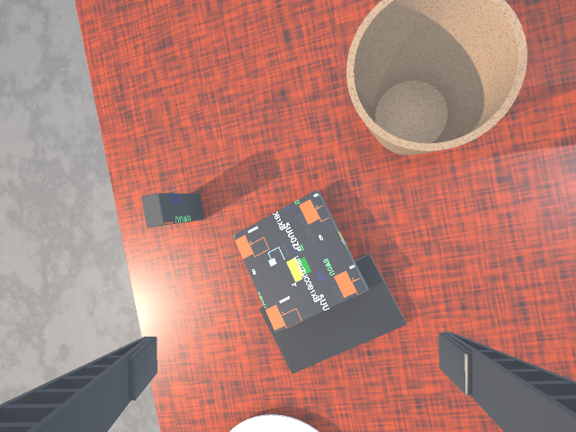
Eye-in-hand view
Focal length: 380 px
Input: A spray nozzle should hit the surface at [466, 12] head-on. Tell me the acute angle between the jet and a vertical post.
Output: 85°
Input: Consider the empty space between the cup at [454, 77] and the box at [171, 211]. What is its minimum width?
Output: 7.3 inches
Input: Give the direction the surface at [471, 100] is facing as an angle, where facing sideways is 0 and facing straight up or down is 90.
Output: 5°
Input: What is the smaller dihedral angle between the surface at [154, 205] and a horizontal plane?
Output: 0°
